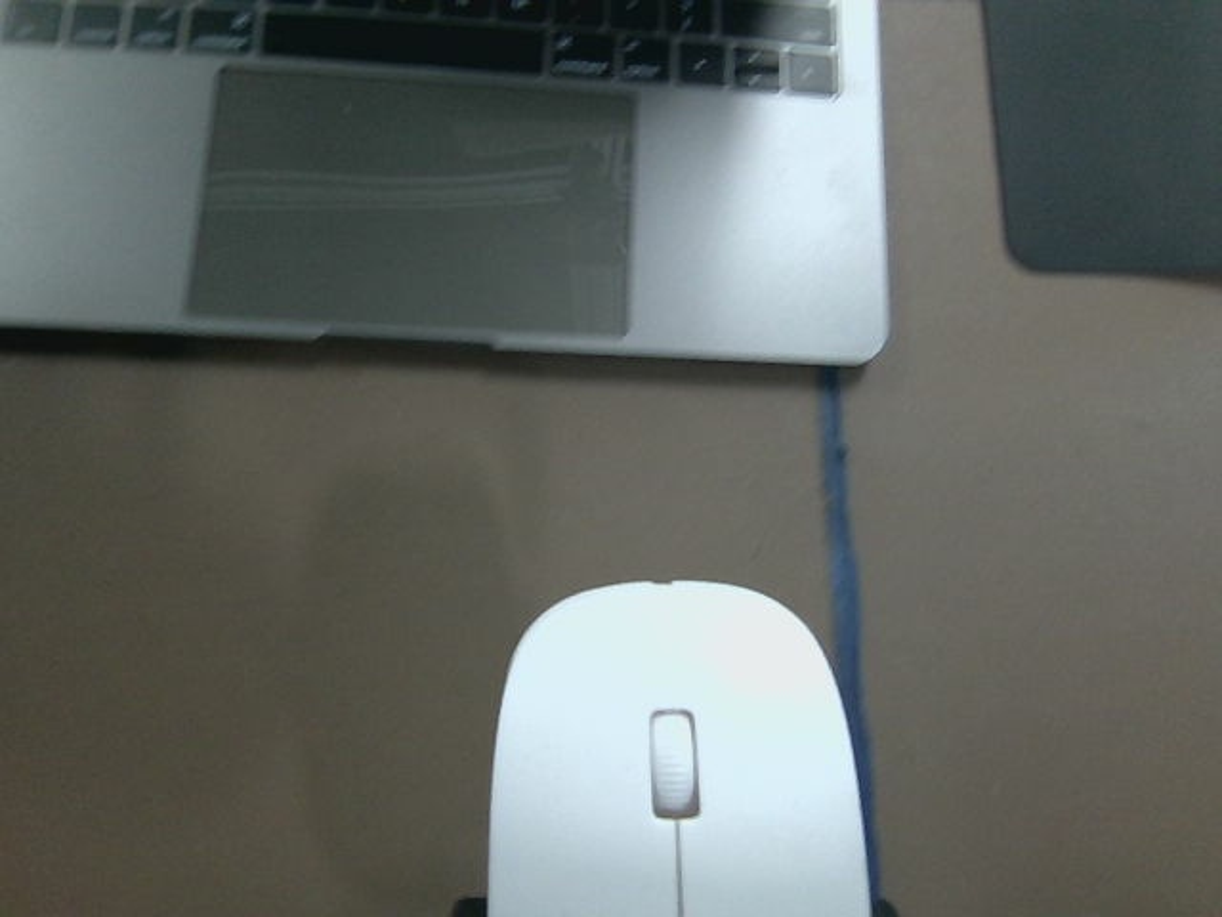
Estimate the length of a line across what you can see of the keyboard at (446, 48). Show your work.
Real span ~ 23.2 cm
Edges: (94, 48), (839, 48)
Span in pixels = 839 - 94 = 745 px
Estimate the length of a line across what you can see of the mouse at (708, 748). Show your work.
Real span ~ 4.8 cm
Edges: (495, 748), (850, 748)
Span in pixels = 850 - 495 = 355 px
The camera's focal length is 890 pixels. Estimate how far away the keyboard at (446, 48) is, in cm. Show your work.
Depth = focal length * real span / span in pixels = 890 * 23.2 / 745 = 27.7 cm
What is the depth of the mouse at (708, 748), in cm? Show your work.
Depth = focal length * real span / span in pixels = 890 * 4.8 / 355 = 12.0 cm
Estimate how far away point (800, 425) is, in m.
0.283
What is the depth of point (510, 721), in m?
0.125
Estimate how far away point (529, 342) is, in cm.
26.9
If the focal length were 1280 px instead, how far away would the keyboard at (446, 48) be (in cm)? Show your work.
Depth = focal length * real span / span in pixels = 1280 * 23.2 / 745 = 39.9 cm
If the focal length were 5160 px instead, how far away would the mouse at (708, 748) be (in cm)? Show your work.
Depth = focal length * real span / span in pixels = 5160 * 4.8 / 355 = 69.8 cm
